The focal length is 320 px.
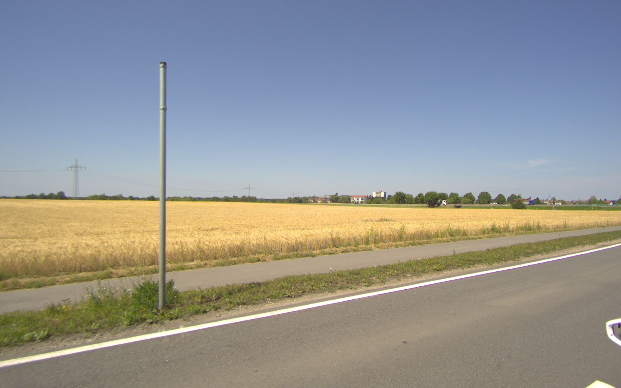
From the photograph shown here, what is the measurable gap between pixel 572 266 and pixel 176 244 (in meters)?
11.1

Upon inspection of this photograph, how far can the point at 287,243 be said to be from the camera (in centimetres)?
1319

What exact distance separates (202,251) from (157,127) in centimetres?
814

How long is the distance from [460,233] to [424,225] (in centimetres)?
283

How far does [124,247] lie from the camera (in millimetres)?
10147

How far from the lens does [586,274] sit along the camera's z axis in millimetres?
6260

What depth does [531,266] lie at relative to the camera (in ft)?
22.4

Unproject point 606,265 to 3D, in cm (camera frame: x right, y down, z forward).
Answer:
(674, 156, 719)

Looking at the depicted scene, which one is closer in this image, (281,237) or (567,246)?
(567,246)

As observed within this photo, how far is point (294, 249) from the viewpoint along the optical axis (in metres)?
12.4

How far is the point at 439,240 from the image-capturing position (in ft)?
52.8

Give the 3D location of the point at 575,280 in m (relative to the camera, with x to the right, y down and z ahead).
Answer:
(4.82, 1.51, 5.75)

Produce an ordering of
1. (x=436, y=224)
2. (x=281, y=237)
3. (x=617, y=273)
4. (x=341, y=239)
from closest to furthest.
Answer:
(x=617, y=273) → (x=281, y=237) → (x=341, y=239) → (x=436, y=224)

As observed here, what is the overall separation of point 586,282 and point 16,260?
13194 mm

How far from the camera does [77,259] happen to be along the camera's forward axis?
30.9 ft

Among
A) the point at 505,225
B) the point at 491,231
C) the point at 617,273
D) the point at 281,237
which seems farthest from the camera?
the point at 505,225

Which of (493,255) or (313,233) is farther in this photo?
(313,233)

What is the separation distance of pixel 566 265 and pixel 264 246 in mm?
9435

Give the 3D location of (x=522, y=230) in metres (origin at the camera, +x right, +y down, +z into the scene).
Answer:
(14.79, 2.46, 22.13)

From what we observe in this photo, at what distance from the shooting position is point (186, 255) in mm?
11016

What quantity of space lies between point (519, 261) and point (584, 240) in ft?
19.8

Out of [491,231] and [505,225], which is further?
[505,225]

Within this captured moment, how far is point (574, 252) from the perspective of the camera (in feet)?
28.1
